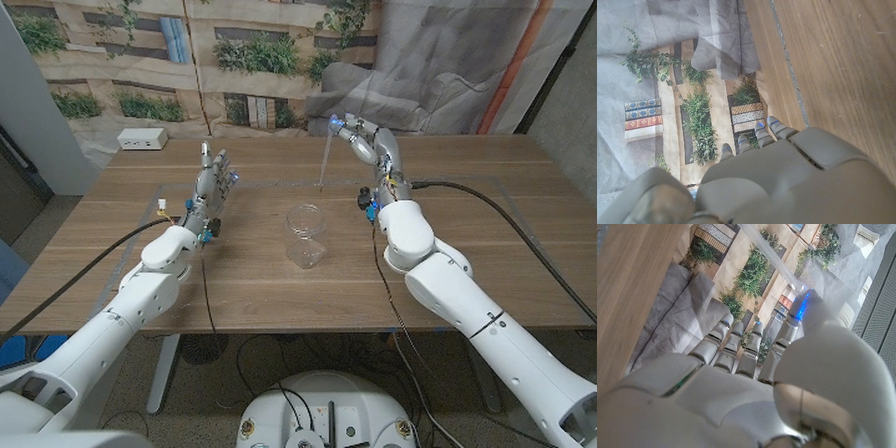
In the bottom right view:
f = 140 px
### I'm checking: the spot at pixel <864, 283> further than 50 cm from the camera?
yes

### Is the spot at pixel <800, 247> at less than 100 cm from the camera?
yes

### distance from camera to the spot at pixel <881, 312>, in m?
Its depth is about 1.230 m.

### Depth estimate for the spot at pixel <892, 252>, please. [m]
Roughly 1.368 m from the viewpoint.

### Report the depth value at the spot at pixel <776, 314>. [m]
Close to 0.587 m.

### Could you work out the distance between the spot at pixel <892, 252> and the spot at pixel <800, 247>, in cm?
157.6 cm

